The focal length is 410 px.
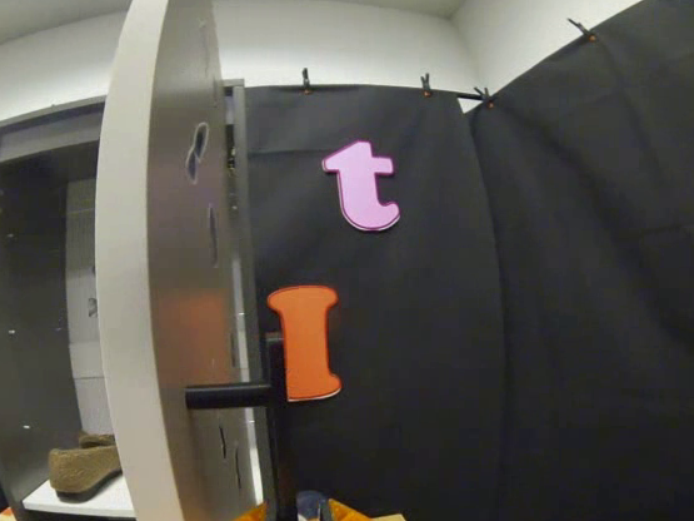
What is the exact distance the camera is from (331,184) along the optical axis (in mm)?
1063

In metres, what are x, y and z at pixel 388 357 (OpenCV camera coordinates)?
(0.105, 0.267, 0.973)

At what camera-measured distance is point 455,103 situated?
1.122 metres

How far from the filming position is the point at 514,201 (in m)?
0.995

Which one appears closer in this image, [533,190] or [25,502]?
[25,502]

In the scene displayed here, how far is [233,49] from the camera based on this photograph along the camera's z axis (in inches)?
46.42

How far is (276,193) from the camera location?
1.036 m

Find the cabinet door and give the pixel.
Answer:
[161, 243]

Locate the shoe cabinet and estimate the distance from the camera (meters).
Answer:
[30, 342], 0.477 meters

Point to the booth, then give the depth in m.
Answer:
[603,304], 0.781 m

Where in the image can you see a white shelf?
(101, 505)

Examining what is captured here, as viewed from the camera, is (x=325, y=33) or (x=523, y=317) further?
(x=325, y=33)

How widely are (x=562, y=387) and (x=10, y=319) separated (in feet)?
3.609

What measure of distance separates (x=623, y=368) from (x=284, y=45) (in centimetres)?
143.0

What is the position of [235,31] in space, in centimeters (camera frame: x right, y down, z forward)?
(-34.0, -95.1, 120.1)

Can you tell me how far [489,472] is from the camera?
91.2 cm

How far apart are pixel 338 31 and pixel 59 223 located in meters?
1.189

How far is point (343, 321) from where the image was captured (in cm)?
98.5

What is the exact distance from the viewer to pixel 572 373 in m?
0.822

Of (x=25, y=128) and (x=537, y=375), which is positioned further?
(x=537, y=375)

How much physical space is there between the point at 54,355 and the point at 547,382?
3.459ft
